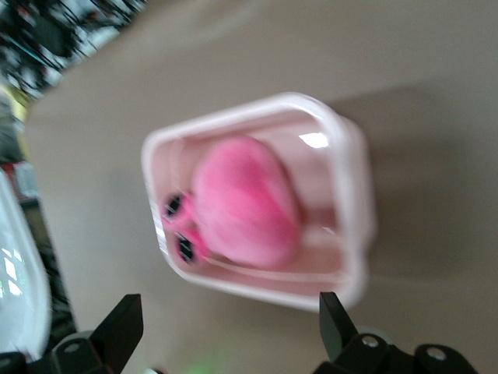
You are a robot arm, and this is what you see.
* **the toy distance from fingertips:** 0.249 meters
